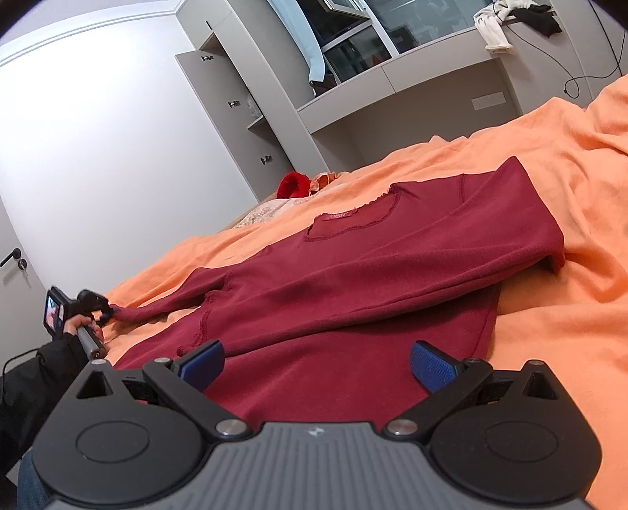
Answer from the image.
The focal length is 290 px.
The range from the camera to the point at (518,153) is 0.30 m.
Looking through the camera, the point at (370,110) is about 2.01 m away.
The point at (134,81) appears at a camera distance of 1.44 m.
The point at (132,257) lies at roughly 1.53 m from the camera.
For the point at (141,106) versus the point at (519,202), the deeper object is the point at (141,106).
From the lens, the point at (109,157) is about 1.39 m away.
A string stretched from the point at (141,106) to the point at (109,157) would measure 0.46 m.
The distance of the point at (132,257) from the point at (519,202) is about 1.88 m.
